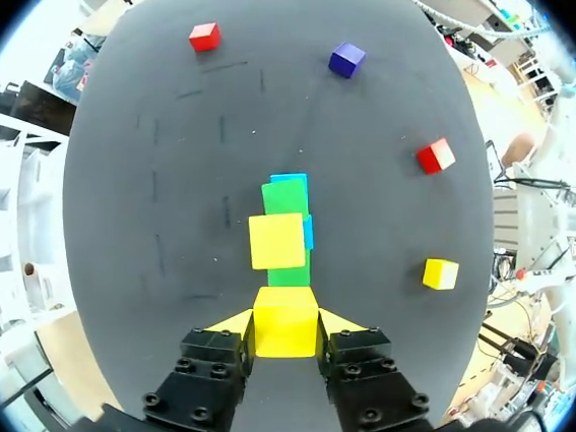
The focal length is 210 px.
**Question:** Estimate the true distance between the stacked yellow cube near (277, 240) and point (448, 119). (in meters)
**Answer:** Approximately 0.294 metres.

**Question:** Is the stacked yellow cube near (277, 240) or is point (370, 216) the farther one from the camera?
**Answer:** Point (370, 216).

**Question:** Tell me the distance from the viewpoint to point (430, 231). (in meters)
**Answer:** Approximately 0.212 metres.

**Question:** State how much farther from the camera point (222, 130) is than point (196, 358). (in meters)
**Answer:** Approximately 0.147 metres.

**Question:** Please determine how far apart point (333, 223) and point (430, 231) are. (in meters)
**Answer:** Approximately 0.123 metres.

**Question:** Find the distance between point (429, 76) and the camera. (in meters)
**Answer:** Approximately 0.217 metres.

